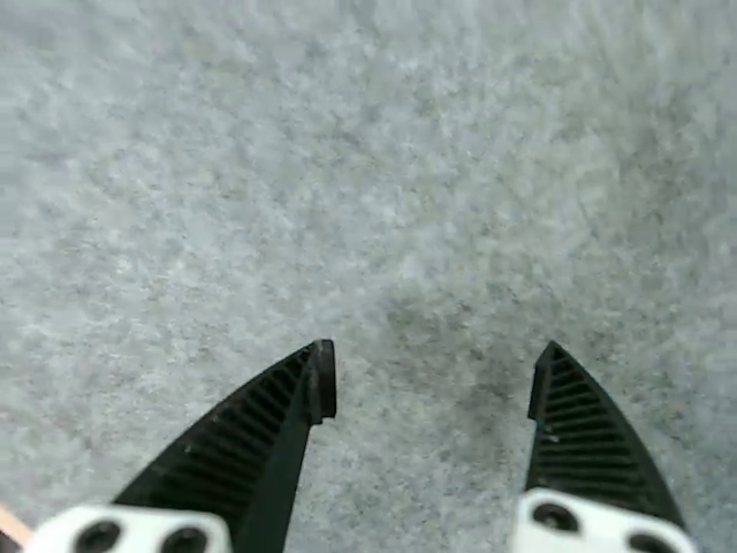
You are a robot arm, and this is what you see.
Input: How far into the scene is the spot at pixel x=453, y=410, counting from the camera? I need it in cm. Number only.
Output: 15
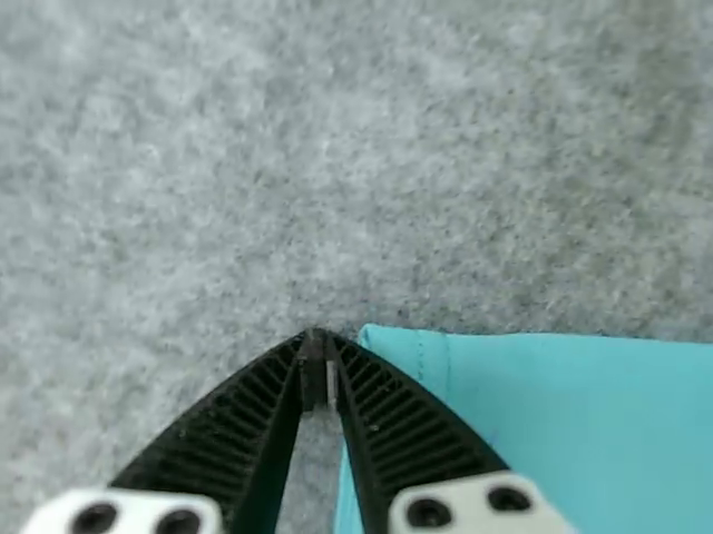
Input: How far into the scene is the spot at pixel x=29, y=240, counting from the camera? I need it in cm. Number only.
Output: 11
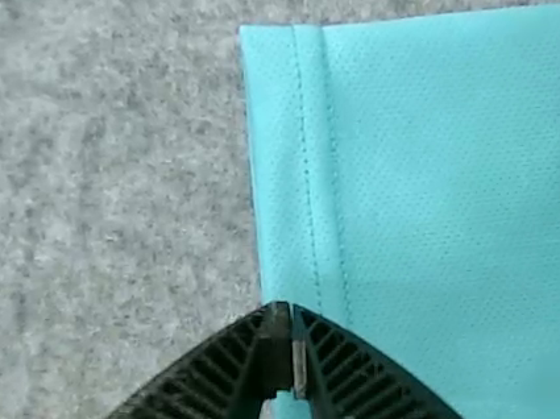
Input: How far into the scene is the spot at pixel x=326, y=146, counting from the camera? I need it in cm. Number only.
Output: 14
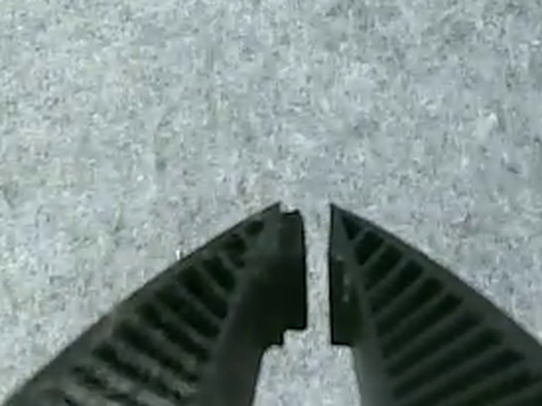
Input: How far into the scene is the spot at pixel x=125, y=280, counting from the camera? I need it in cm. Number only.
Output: 31
